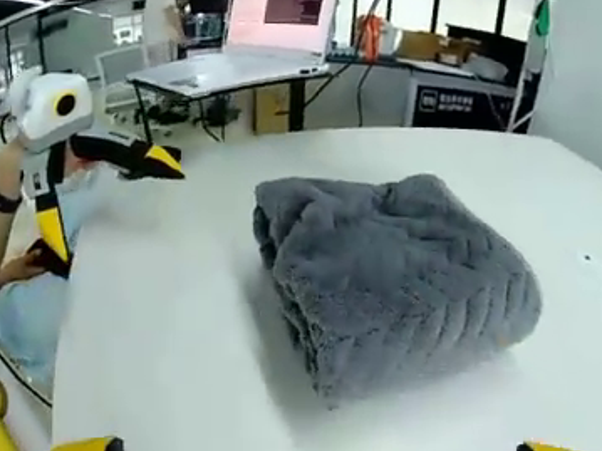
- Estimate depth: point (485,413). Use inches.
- roughly 7.7 in
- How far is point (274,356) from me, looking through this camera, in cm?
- roughly 24.2 cm
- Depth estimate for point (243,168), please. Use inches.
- roughly 20.4 in
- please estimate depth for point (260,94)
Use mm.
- roughly 2719 mm
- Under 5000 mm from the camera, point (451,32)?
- yep
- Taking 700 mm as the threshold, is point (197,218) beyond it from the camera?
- nope
